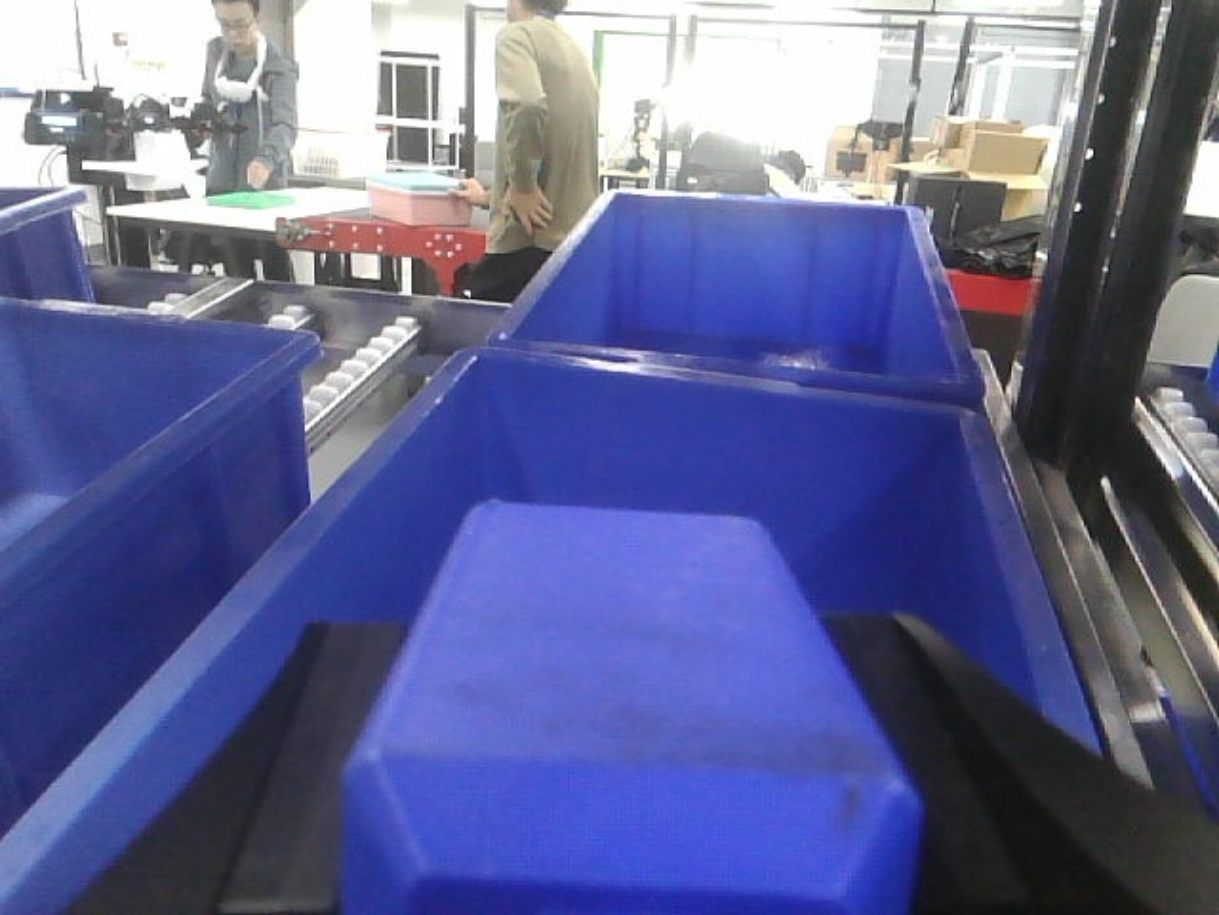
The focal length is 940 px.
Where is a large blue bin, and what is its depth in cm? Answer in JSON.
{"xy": [793, 290], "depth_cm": 106.3}
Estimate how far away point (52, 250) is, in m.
0.906
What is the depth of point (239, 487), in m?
0.611
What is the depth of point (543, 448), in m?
0.671
